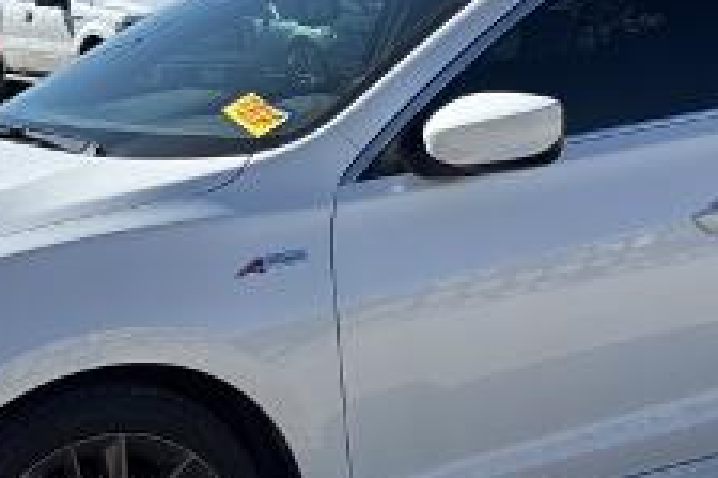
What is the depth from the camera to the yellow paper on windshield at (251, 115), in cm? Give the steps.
Opposite edges: (233, 99), (277, 131)
Actual size across the view ≈ 11.9 cm
Apparent size = √((277 − 233)² + (131 − 99)²) = 54 px
Focal length ≈ 1670 px
Depth = focal length × actual size / apparent size = 1670 × 11.9 / 54 = 368.0 cm
